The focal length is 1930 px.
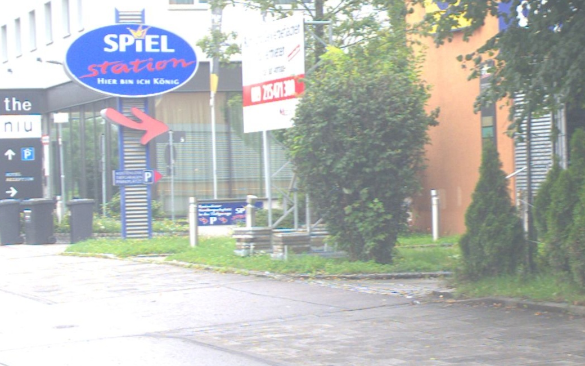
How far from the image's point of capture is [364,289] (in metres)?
21.9

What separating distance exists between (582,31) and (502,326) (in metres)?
4.21

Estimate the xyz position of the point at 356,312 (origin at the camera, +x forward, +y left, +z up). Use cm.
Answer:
(1905, -63, -127)

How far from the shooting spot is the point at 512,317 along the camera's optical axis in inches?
669

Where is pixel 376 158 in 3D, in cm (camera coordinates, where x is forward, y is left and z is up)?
(2440, -105, 31)

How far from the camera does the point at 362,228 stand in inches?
984

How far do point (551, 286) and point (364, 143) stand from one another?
730 cm

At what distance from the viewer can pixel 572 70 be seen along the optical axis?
59.9ft

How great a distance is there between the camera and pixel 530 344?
14924 millimetres

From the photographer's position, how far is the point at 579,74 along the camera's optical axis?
18229 millimetres

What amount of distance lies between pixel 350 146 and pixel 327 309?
538 centimetres

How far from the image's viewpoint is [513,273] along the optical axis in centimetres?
1863

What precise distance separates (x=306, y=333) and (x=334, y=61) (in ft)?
42.1

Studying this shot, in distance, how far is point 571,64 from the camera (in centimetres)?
1884

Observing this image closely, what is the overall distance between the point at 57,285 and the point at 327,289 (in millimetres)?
6226

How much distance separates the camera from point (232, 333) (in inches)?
694

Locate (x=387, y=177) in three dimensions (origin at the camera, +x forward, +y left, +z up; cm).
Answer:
(2465, -122, 7)
